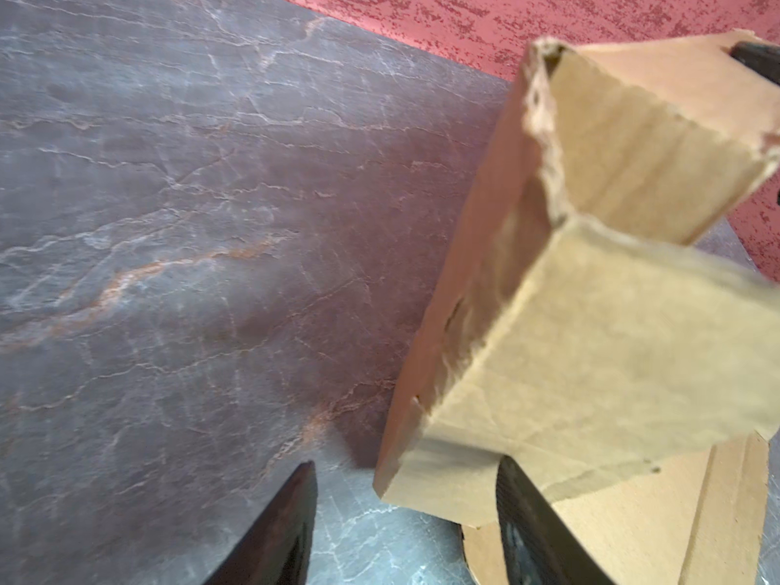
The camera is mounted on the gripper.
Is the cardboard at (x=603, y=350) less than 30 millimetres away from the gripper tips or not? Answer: No
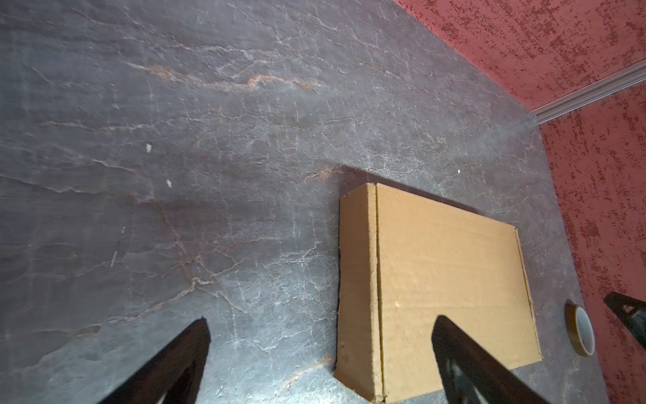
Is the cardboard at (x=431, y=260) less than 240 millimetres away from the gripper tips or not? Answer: Yes
